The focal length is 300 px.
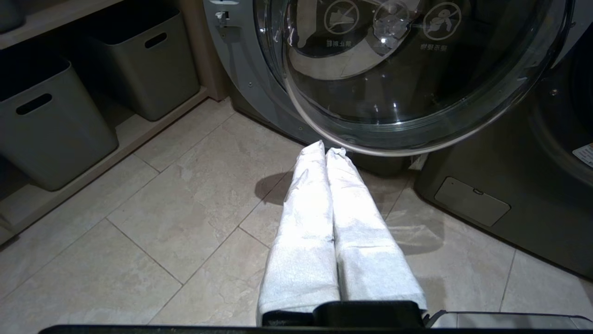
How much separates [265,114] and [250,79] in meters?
0.07

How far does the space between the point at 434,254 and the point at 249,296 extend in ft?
1.66

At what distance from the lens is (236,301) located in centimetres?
74.0

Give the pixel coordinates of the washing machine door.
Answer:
(417, 93)

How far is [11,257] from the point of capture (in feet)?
2.70

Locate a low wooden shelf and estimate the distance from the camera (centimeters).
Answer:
(139,135), 105.6 centimeters

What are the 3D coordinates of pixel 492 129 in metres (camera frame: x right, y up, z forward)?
(0.424, 0.090, 0.645)

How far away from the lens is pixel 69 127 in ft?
2.73

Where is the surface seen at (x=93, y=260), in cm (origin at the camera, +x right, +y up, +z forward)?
(-55.5, -24.2, 81.2)

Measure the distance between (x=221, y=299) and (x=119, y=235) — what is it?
36.5 centimetres

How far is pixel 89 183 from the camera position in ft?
3.18

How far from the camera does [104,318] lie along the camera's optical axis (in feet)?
2.35

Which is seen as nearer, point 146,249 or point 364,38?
point 364,38

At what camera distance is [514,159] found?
2.151 ft

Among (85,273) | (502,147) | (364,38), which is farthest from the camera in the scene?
(85,273)

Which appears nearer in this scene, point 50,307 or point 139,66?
point 50,307

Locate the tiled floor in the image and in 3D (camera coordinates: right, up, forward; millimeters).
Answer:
(139, 232), at (-454, -175, 862)

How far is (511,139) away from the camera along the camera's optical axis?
63.4 centimetres

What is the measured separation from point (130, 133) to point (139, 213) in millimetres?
324

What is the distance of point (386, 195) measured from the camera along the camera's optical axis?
940 millimetres
